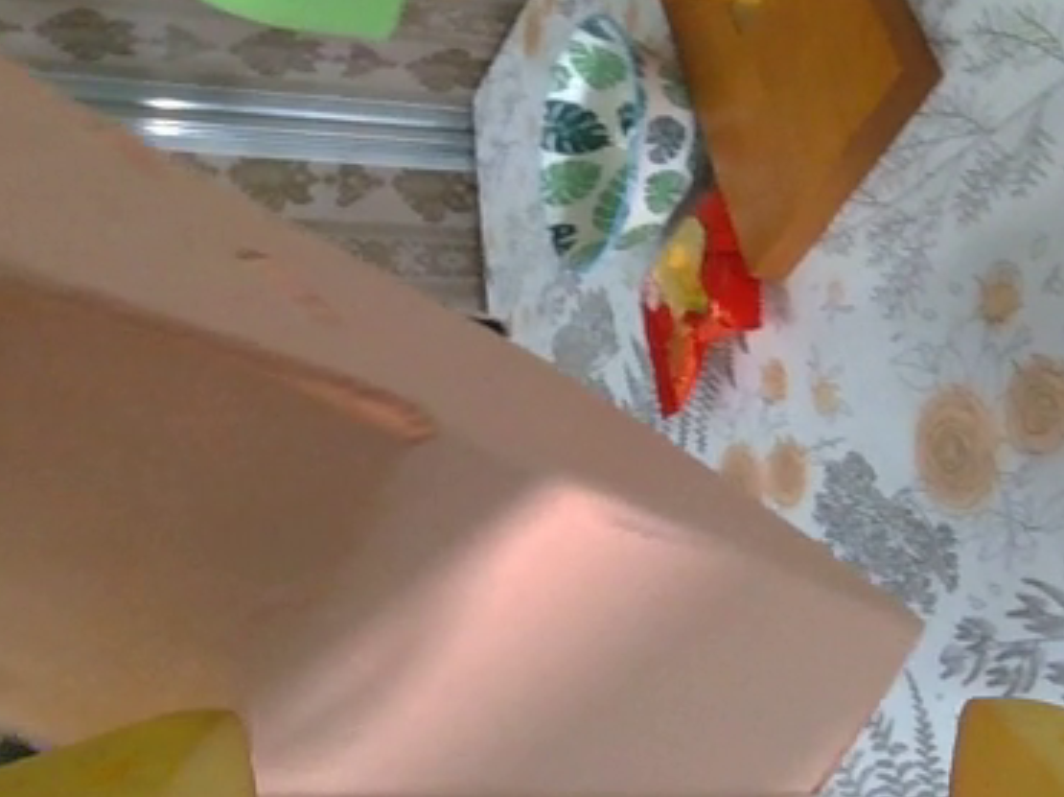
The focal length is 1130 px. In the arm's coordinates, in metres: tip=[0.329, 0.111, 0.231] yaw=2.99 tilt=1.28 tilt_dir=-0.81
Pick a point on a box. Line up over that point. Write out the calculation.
Box: pixel (47, 444)
Where the gripper would land: right of the picture
Gap right in the picture ≈ 0.004 m
Gap up in the picture ≈ 0.025 m
Picture right, in the arm's axes = (cos(yaw), sin(yaw)) = (cos(2.99), sin(2.99)) = (-0.989, 0.151)
Picture up, in the arm's axes = (-sin(yaw), cos(yaw)) = (-0.151, -0.989)
Move = gap right · picture right + gap up · picture up = 0.004 · (-0.989, 0.151) + 0.025 · (-0.151, -0.989) = (-0.008, -0.024) m
Goal = tip + move = (0.329, 0.111) + (-0.008, -0.024) = (0.321, 0.087) m
Distance to move = √((-0.008)² + (-0.024)²) = 0.025 m
Lined up already (within 0.02 m)? 0.025 ≥ 0.02, so no
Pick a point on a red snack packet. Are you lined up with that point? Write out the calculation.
Red snack packet: pixel (700, 300)
Where the gripper would land: right of the picture
Gap right in the picture ≈ -0.342 m
Gap up in the picture ≈ 0.124 m
Picture right, in the arm's axes = (cos(yaw), sin(yaw)) = (cos(2.99), sin(2.99)) = (-0.989, 0.151)
Picture up, in the arm's axes = (-sin(yaw), cos(yaw)) = (-0.151, -0.989)
Move = gap right · picture right + gap up · picture up = -0.342 · (-0.989, 0.151) + 0.124 · (-0.151, -0.989) = (0.320, -0.174) m
Goal = tip + move = (0.329, 0.111) + (0.320, -0.174) = (0.649, -0.063) m
Distance to move = √(0.320² + (-0.174)²) = 0.364 m
Lined up (within 0.02 m)? 0.364 ≥ 0.02, so no
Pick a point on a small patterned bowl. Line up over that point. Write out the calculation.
Small patterned bowl: pixel (634, 179)
Where the gripper would land: right of the picture
Gap right in the picture ≈ -0.343 m
Gap up in the picture ≈ 0.176 m
Picture right, in the arm's axes = (cos(yaw), sin(yaw)) = (cos(2.99), sin(2.99)) = (-0.989, 0.151)
Picture up, in the arm's axes = (-sin(yaw), cos(yaw)) = (-0.151, -0.989)
Move = gap right · picture right + gap up · picture up = -0.343 · (-0.989, 0.151) + 0.176 · (-0.151, -0.989) = (0.313, -0.226) m
Goal = tip + move = (0.329, 0.111) + (0.313, -0.226) = (0.642, -0.115) m
Distance to move = √(0.313² + (-0.226)²) = 0.386 m
Lined up already (within 0.02 m)? 0.386 ≥ 0.02, so no
